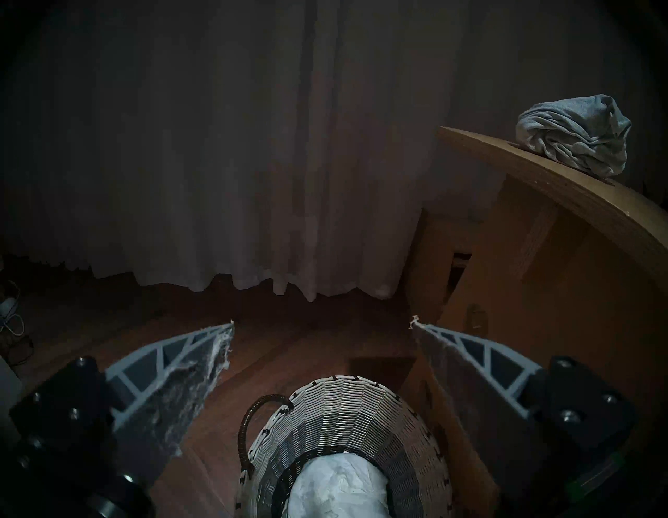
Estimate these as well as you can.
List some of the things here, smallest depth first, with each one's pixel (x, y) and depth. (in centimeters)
white cloth: [343, 485]; 44.0 cm
wicker basket: [360, 416]; 48.0 cm
white curtain: [180, 142]; 75.5 cm

